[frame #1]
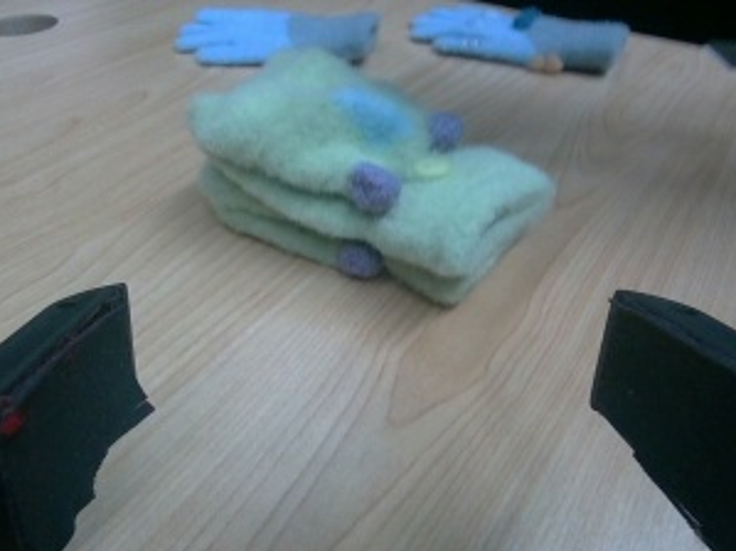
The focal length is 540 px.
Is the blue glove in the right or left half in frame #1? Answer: left
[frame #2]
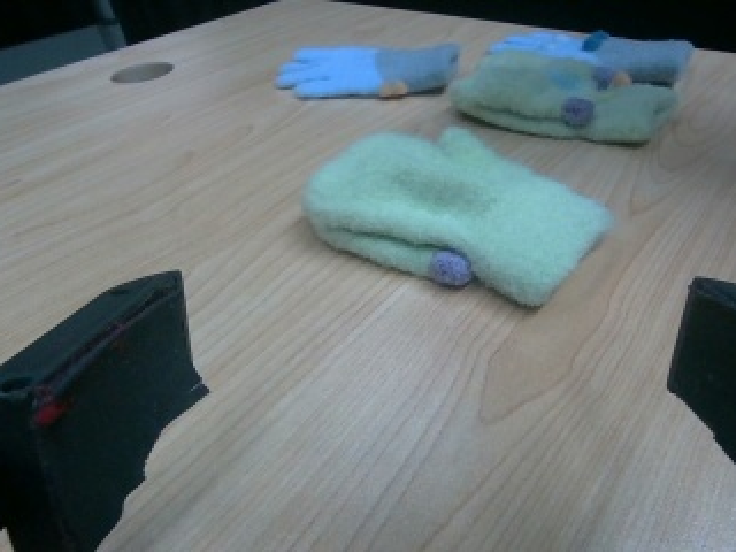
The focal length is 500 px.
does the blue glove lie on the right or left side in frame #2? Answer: right
